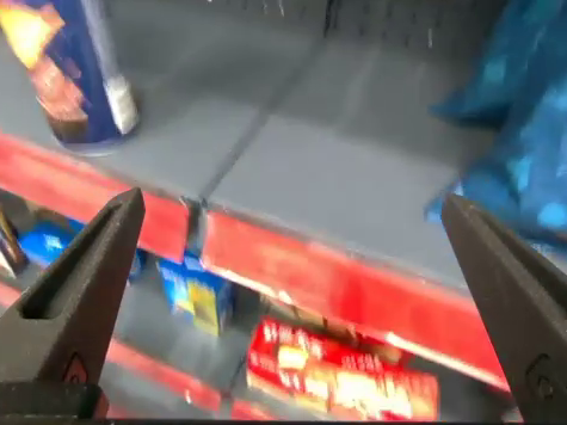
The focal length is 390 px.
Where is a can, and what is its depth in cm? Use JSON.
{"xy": [56, 29], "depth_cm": 20.8}
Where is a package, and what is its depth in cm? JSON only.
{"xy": [306, 368], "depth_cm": 46.4}
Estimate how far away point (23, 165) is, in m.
0.295
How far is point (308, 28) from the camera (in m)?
0.413
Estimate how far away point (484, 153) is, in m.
0.286
